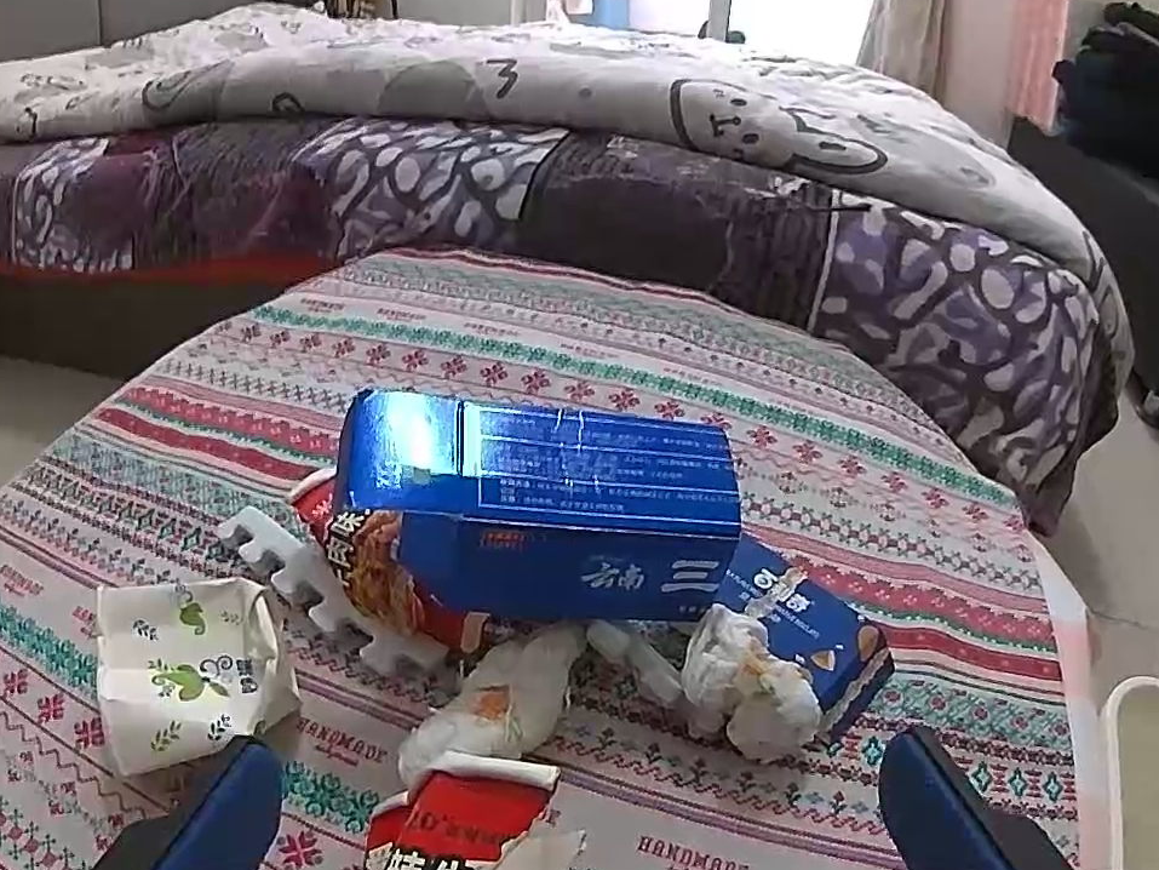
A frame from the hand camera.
**Question:** quick one: does the blue carton at (532, 513) move right or left to get to the torn red snack wrapper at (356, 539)?
[a] right [b] left
**Answer:** b

**Question:** Is the 2.1 inches finger gap wide enough to fit the blue carton at (532, 513)?
[a] No [b] Yes
**Answer:** a

